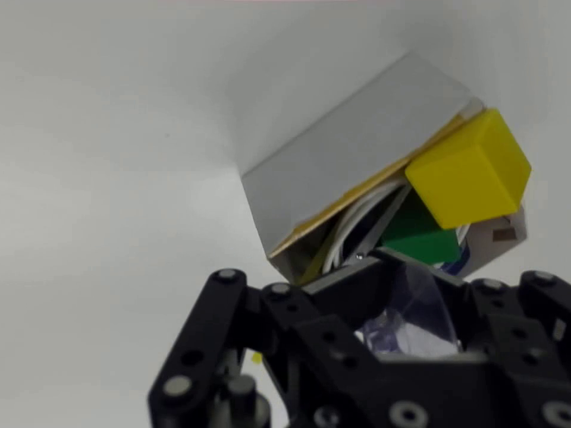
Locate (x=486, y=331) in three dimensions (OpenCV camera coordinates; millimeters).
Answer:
(49, 28, 98)

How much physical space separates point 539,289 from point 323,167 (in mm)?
192

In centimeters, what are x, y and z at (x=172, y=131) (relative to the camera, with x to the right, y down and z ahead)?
(-8.6, -6.3, 31.3)

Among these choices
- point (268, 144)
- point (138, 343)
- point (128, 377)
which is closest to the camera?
point (268, 144)

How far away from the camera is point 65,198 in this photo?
1.069 feet

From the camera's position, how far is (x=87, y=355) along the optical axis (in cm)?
45.4

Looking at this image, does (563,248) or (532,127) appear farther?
(563,248)

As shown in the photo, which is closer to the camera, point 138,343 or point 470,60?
point 470,60

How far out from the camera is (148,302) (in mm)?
427

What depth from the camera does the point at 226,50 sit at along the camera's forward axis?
0.285 metres

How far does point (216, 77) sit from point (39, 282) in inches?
9.75

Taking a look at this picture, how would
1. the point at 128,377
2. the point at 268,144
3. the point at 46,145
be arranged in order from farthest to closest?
the point at 128,377 > the point at 268,144 > the point at 46,145

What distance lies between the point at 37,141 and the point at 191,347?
26.0cm

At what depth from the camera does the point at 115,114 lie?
29.4cm

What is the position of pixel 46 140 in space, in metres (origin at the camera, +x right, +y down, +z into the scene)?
(-0.170, -0.052, 0.293)

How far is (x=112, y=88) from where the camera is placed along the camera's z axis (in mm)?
282

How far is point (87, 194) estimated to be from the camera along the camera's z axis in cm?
32.9

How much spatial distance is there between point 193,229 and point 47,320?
0.572 feet

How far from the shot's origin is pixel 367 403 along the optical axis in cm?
7.3

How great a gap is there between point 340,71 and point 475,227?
0.200 metres

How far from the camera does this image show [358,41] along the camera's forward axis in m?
0.307

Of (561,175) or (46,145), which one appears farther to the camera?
(561,175)

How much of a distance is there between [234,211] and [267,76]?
130 millimetres
